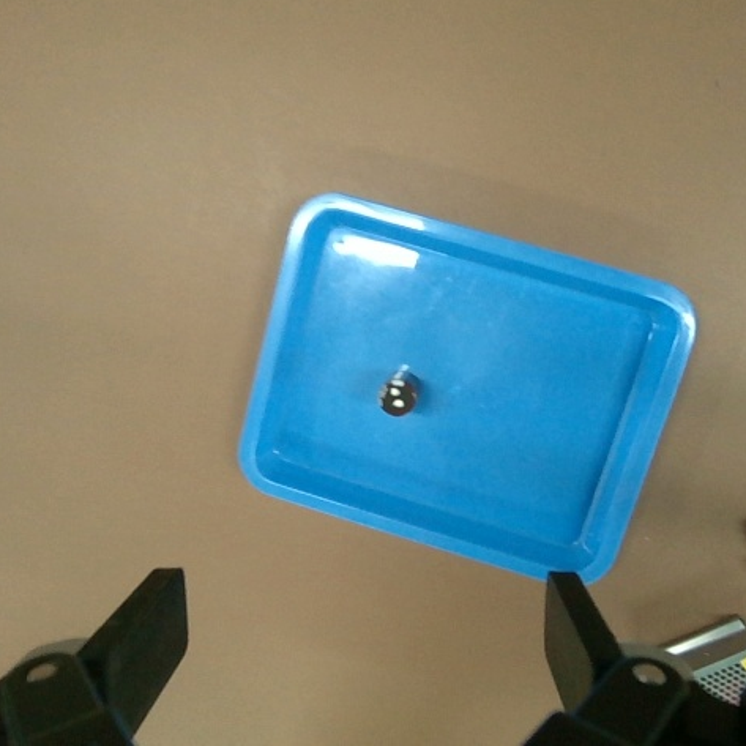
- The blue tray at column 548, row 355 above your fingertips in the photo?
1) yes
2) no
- 1) yes
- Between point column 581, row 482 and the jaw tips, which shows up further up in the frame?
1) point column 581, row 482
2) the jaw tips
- 1) point column 581, row 482
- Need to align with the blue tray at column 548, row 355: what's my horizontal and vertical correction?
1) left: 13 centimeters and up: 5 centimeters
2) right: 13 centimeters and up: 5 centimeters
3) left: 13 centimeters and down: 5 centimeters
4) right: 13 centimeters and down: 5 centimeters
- 2) right: 13 centimeters and up: 5 centimeters
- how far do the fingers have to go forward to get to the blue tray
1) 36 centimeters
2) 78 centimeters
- 1) 36 centimeters
